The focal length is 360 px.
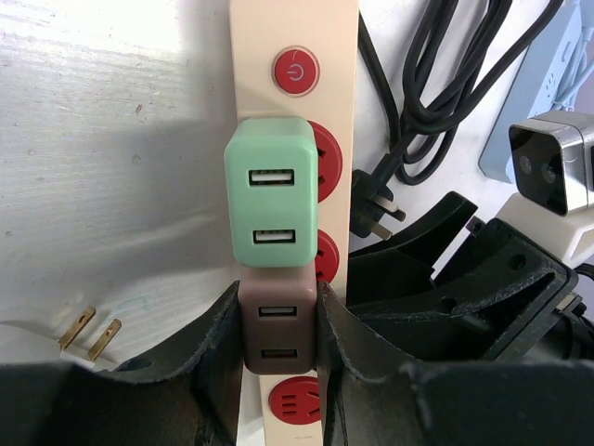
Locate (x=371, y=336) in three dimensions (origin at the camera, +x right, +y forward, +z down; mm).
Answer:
(17, 88, 27)

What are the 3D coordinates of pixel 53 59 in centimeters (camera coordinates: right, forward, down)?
(-7.9, 11.3, -5.3)

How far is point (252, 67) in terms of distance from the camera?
11.9cm

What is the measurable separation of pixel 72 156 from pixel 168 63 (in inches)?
1.91

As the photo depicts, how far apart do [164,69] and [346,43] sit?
69 millimetres

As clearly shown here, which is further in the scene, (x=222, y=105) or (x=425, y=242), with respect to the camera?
(x=425, y=242)

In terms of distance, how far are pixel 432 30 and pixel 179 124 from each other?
0.576ft

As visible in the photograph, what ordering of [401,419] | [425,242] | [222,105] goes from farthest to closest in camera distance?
[425,242]
[222,105]
[401,419]

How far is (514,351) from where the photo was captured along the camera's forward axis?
0.151m

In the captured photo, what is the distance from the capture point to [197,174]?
0.157m

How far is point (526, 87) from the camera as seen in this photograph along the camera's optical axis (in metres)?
0.341

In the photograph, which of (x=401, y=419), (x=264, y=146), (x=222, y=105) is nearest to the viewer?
(x=401, y=419)

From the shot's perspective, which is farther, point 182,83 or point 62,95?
point 182,83

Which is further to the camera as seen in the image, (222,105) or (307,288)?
(222,105)

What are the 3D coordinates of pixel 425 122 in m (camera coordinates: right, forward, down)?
(0.072, 0.213, -0.061)

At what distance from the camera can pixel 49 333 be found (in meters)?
0.135

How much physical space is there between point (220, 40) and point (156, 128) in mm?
45

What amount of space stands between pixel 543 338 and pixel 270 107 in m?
0.168

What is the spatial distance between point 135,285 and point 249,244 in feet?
0.234

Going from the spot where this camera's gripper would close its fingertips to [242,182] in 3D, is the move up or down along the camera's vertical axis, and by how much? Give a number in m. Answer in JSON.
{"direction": "up", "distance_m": 0.037}

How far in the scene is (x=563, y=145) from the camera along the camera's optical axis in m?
0.146

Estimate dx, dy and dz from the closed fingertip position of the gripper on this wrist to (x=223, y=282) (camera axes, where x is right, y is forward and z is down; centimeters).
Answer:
(-3.3, 3.6, 0.4)

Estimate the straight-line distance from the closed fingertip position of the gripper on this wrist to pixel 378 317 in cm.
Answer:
4.3

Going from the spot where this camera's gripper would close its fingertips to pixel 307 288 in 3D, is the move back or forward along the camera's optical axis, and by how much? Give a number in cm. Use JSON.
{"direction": "back", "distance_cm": 3.0}

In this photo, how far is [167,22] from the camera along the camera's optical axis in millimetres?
131

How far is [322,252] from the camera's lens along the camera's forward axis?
155 mm

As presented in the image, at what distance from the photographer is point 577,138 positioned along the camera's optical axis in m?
0.145
